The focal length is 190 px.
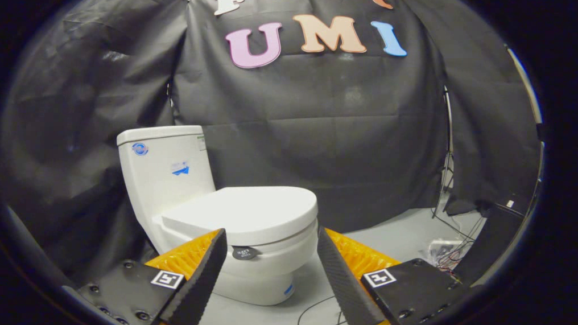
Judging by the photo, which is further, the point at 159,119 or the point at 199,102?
the point at 199,102

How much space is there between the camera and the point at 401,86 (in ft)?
2.34

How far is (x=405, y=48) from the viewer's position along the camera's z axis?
653 millimetres

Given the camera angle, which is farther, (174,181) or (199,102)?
(199,102)

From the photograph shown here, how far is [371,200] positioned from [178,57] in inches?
53.81

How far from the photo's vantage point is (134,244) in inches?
19.57

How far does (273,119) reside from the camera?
2.646 ft

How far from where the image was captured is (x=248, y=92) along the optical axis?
79.5cm

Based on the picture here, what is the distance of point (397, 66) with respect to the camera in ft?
2.27

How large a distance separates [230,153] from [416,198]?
105.6cm

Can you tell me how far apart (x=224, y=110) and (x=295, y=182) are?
1.725ft

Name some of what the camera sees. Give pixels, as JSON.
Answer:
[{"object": "small dark round tag", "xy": [246, 252]}, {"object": "lid", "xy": [250, 208]}, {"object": "white toilet", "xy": [226, 216]}]

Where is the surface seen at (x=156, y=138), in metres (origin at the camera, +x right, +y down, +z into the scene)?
(-0.418, -0.087, 0.477)

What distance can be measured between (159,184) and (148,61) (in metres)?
0.71

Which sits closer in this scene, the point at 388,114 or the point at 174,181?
the point at 174,181

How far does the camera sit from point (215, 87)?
81.4 cm

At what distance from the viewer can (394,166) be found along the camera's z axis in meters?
0.81

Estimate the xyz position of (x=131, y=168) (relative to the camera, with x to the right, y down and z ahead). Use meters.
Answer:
(-0.450, 0.020, 0.395)
